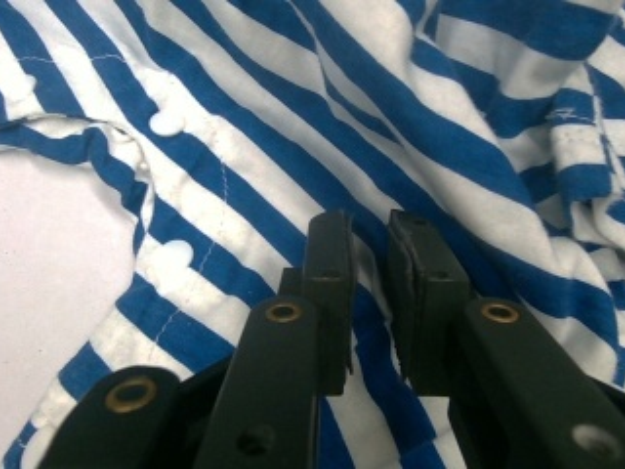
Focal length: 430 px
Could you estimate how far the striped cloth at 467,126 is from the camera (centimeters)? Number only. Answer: 9.9
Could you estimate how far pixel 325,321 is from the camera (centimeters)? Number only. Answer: 7.6
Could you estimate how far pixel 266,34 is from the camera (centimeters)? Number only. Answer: 12.4
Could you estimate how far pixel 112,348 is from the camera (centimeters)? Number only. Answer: 11.1
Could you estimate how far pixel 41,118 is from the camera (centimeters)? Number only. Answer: 14.0
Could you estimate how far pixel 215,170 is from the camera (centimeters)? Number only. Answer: 12.5
